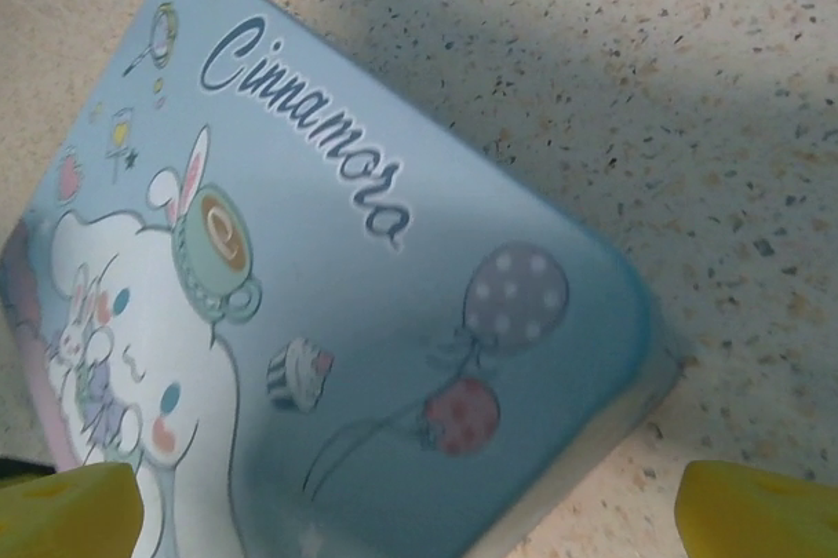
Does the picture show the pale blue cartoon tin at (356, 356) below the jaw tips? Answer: No.
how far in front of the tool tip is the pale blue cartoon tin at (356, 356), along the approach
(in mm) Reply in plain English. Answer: 12 mm ahead.
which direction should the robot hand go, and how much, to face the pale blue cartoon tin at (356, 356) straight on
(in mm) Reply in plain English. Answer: Needs 9 mm left and 19 mm up to point at the pale blue cartoon tin at (356, 356).
